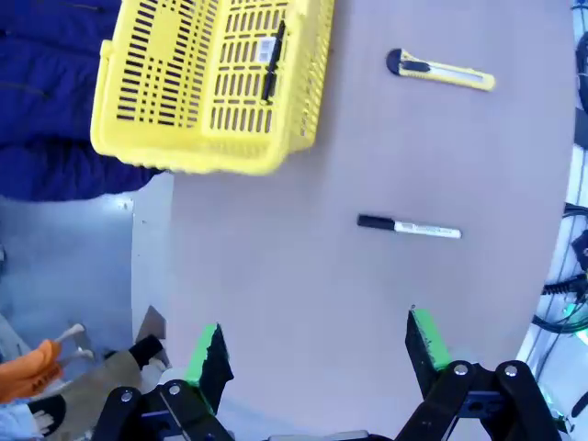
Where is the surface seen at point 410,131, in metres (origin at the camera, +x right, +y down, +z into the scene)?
(0.152, -0.117, 0.399)

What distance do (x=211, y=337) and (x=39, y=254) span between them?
3.126m

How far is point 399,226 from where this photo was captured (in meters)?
0.414

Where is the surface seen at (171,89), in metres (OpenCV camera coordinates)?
(-0.173, -0.190, 0.428)

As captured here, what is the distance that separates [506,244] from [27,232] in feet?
11.216

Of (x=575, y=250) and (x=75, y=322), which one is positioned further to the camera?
(x=75, y=322)

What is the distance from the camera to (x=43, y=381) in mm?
1726

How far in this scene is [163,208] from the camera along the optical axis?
169.9 centimetres

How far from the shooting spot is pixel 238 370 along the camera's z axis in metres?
0.547

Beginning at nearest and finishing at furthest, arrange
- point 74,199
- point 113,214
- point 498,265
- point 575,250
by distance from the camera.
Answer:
1. point 498,265
2. point 575,250
3. point 74,199
4. point 113,214

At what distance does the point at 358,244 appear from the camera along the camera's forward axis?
443 millimetres

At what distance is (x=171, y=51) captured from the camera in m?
0.405

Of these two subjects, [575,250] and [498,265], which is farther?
[575,250]

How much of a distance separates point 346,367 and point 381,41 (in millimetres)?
472

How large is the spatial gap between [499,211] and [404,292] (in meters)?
0.167

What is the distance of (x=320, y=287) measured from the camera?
47.1cm

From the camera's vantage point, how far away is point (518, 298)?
1.211ft

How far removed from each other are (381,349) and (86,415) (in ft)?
4.946

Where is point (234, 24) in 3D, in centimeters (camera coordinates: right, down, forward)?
(-9.2, -31.7, 46.2)

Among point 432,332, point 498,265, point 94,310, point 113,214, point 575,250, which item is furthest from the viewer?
point 94,310

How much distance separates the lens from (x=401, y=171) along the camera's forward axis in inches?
16.17

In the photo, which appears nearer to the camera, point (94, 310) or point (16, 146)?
point (16, 146)

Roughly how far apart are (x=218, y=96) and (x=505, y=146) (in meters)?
0.420
